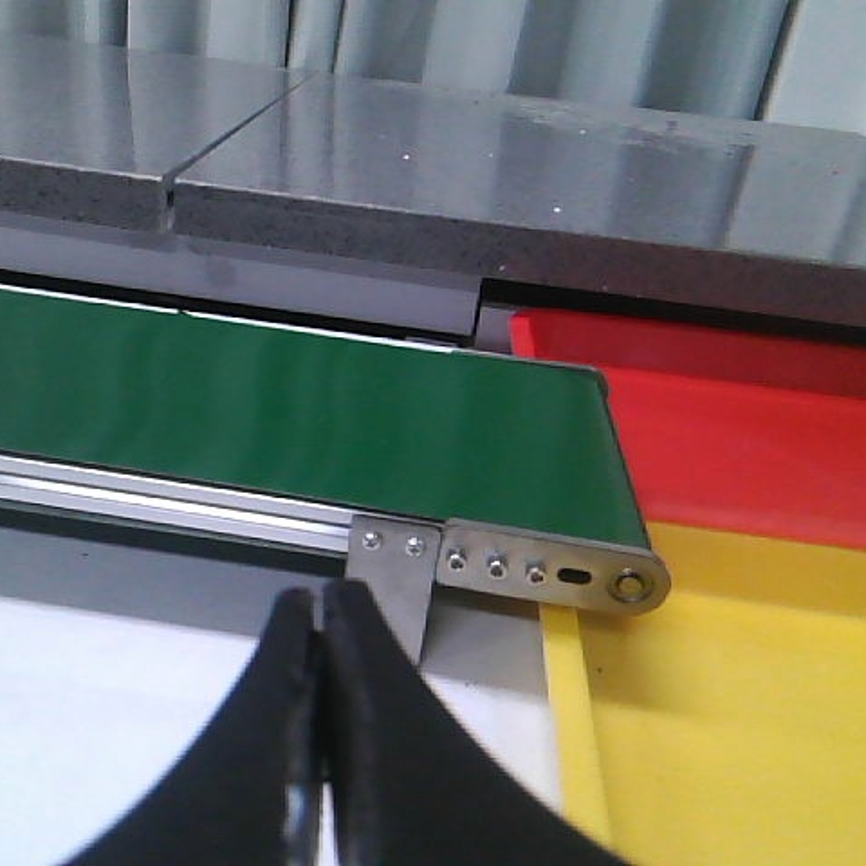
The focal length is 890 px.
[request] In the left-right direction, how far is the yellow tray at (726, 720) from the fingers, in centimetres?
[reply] Right: 15 centimetres.
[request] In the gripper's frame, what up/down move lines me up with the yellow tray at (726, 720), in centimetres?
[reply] Down: 16 centimetres.
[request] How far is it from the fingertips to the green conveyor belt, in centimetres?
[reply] 28 centimetres.
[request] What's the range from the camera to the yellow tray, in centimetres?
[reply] 34 centimetres.
